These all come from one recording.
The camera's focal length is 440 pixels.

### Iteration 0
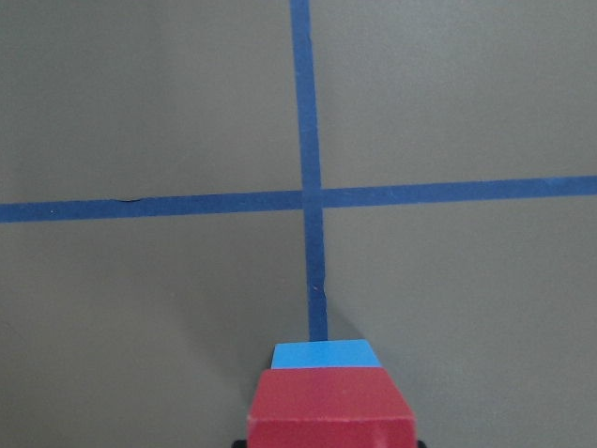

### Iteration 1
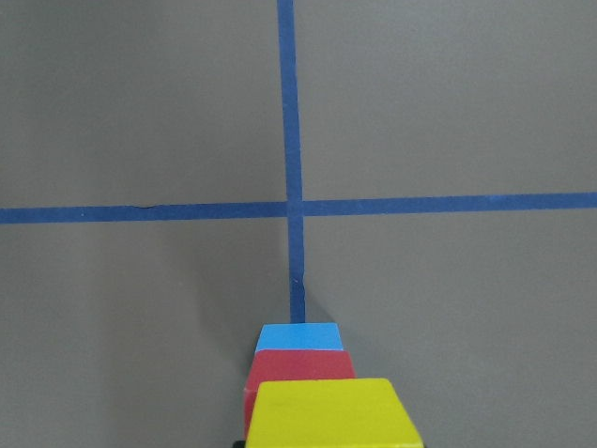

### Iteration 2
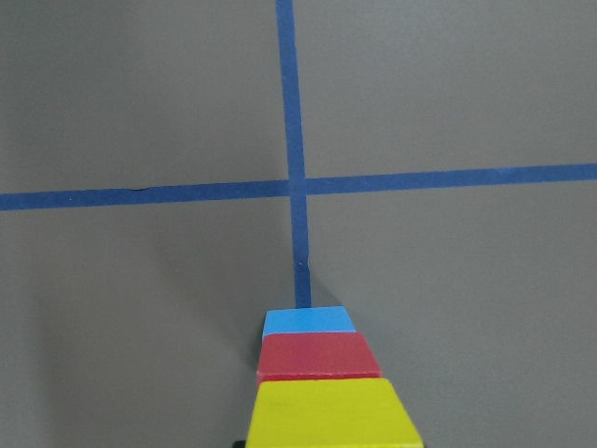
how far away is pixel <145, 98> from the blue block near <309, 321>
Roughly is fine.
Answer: 162 mm.
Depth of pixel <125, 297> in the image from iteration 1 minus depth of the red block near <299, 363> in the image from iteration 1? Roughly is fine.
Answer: 68 mm.
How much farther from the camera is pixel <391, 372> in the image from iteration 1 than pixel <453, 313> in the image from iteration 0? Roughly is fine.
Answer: 56 mm.
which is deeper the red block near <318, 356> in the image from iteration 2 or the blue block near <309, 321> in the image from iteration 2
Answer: The blue block.
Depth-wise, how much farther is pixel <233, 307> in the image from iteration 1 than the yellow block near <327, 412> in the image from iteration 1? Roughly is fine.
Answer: 139 mm.
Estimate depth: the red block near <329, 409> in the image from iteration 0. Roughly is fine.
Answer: 142 mm.
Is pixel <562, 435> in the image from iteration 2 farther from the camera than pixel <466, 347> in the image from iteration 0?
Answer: Yes.
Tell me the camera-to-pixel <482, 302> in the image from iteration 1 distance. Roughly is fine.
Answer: 280 mm.
